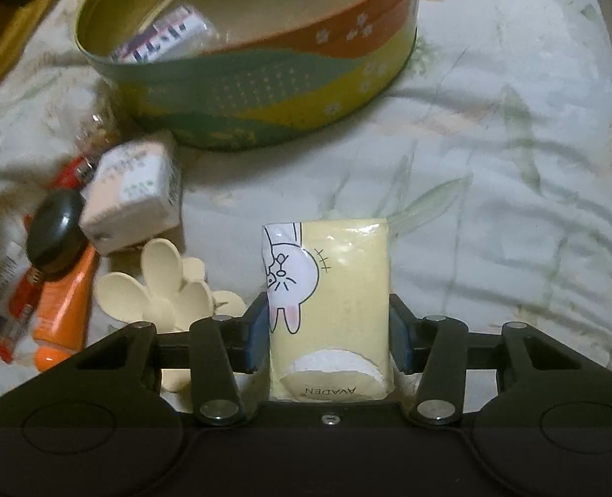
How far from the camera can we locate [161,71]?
0.177 metres

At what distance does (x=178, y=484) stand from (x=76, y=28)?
30.8cm

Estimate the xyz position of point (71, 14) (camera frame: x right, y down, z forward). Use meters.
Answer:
(-0.315, -0.295, 0.339)

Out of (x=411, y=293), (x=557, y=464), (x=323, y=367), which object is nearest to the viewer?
(x=557, y=464)

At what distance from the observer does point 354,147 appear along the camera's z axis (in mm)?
229

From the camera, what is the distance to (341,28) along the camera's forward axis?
17.3 cm

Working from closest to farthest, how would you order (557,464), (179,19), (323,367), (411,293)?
(557,464)
(323,367)
(411,293)
(179,19)

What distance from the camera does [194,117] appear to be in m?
0.215

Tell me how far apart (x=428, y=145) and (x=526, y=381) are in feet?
0.627

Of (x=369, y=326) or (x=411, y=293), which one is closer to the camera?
(x=369, y=326)

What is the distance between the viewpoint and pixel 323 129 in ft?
0.782

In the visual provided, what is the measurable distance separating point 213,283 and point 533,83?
27.4cm

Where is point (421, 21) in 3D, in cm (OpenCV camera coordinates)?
(9.6, -19.1, 26.0)

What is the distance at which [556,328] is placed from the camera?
175mm

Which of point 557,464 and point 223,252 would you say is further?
point 223,252

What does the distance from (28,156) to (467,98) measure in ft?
1.251

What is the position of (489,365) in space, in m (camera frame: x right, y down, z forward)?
(0.047, 0.031, 0.085)

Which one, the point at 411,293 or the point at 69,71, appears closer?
the point at 411,293

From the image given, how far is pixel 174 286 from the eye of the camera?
18.3 cm

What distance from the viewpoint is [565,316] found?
0.175 metres

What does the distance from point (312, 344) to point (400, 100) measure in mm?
187

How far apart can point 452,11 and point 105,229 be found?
1.049 feet

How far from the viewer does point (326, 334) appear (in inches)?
4.72
